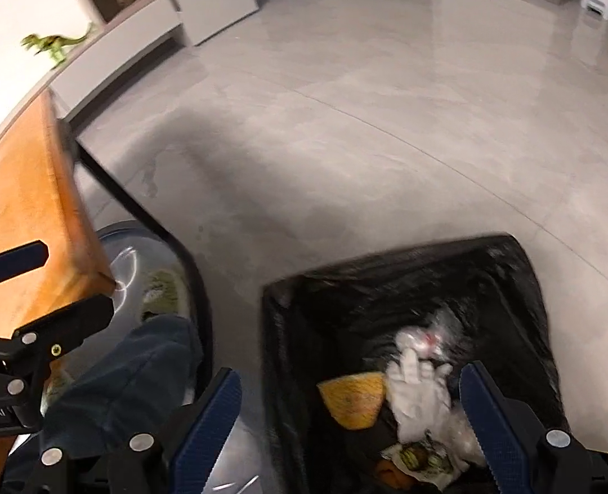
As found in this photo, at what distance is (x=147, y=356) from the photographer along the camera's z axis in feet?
1.445

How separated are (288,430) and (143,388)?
0.679 feet

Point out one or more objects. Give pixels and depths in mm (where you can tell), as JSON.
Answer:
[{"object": "clear plastic bag", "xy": [431, 337]}, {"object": "green snack wrapper", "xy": [417, 459], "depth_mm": 376}]

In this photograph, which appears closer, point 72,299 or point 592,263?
point 72,299

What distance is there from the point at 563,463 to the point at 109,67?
1.714 m

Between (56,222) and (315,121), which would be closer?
(56,222)

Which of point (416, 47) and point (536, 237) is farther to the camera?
point (416, 47)

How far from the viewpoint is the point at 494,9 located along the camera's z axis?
3.394 feet

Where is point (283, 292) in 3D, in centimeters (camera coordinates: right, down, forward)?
(-2.5, 5.3, 40.7)

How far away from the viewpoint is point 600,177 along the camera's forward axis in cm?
56.7

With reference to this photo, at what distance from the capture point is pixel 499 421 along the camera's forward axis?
0.242 feet

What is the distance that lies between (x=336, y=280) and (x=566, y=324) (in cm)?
42.3

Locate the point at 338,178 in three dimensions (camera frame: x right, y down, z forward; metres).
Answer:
(0.073, -0.150, 0.751)

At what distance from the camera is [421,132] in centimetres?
75.8

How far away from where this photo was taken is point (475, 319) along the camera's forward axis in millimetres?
429

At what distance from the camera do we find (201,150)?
37.67 inches

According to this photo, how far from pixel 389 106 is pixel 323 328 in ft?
2.075

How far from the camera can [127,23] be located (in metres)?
1.130
